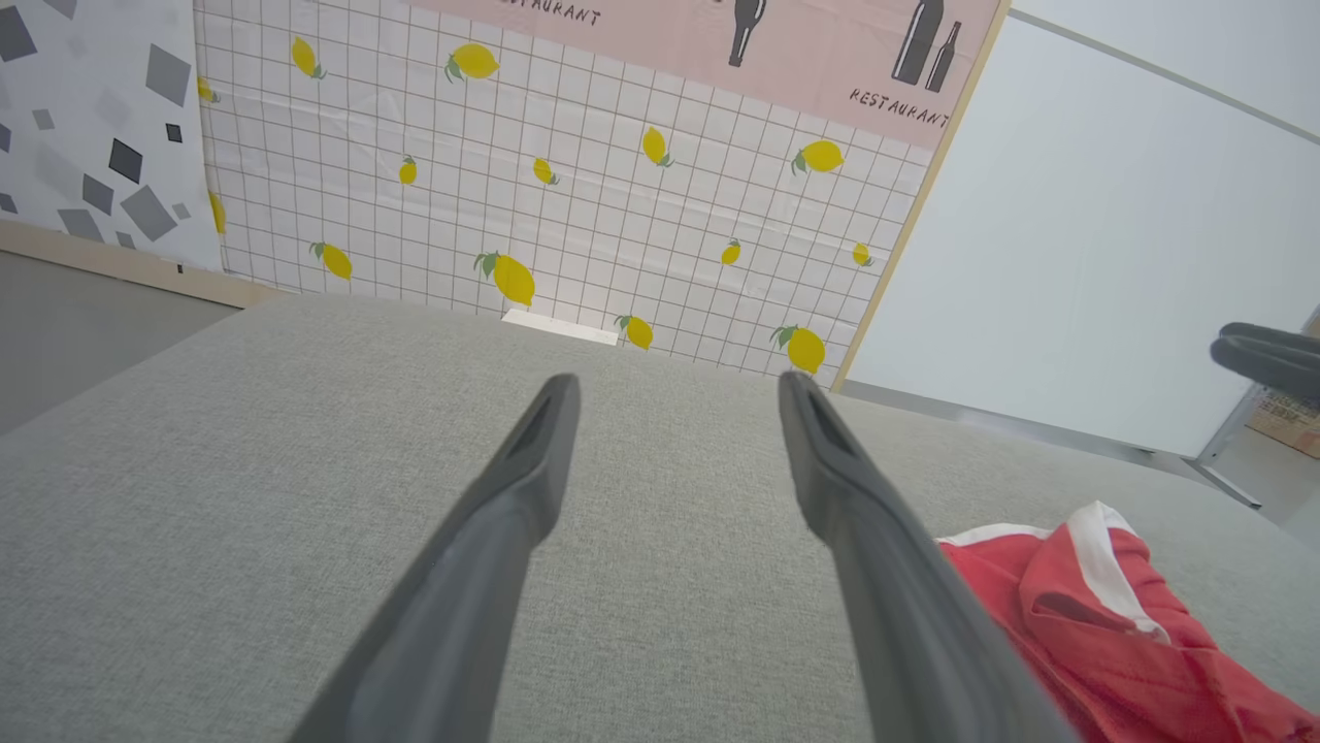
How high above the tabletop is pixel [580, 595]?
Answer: 0 cm
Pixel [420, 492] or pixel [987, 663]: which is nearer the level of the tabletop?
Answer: pixel [420, 492]
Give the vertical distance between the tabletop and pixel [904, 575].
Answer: 17 cm
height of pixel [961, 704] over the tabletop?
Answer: 17 cm
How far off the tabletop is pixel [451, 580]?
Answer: 15 cm
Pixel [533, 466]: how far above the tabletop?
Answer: 16 cm
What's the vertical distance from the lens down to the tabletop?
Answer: 21 cm
